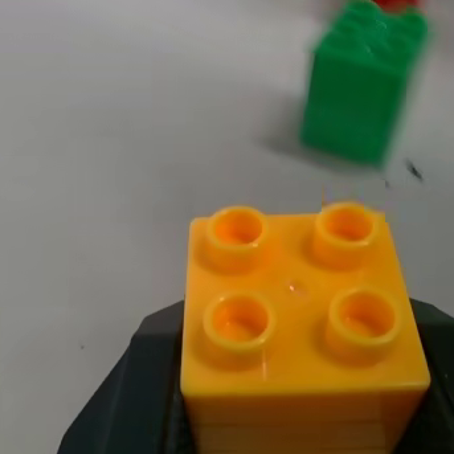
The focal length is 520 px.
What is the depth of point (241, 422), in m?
0.072
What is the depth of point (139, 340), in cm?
7.8
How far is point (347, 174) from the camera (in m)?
0.173
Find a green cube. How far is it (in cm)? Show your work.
Location: (364, 60)
Edge pixels: (314, 62), (406, 93)
Span in pixels = √((406 − 314)² + (93 − 62)²) = 97 px
Physical span ≈ 2.8 cm
Distance from the camera = focal length × physical span ÷ span in pixels = 520 × 2.8 ÷ 97 = 15.0 cm
